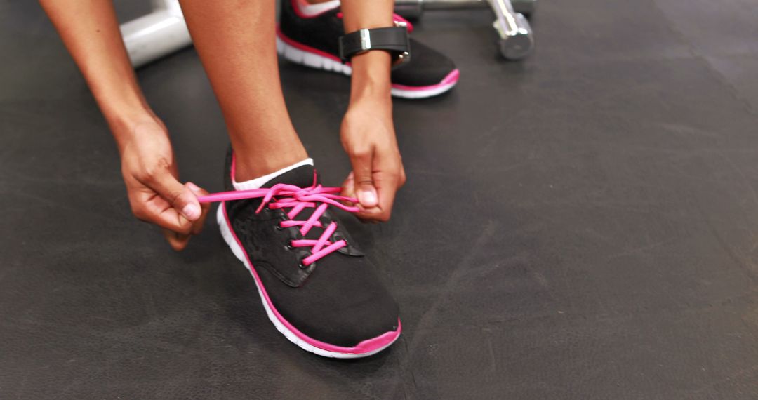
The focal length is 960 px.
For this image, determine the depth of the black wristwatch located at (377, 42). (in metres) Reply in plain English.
The distance between the lens and the black wristwatch located at (377, 42) is 0.965 m.

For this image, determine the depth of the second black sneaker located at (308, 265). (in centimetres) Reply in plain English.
The depth of the second black sneaker located at (308, 265) is 88.6 cm.

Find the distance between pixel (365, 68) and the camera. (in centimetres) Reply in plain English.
The estimated depth of pixel (365, 68) from the camera is 96.5 cm.

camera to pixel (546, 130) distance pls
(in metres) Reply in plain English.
Relative to the camera, pixel (546, 130) sits at a depth of 1.160 m.

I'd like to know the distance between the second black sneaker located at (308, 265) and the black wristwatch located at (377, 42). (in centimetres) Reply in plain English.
The direct distance between the second black sneaker located at (308, 265) and the black wristwatch located at (377, 42) works out to 24.2 cm.

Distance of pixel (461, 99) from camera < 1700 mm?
yes

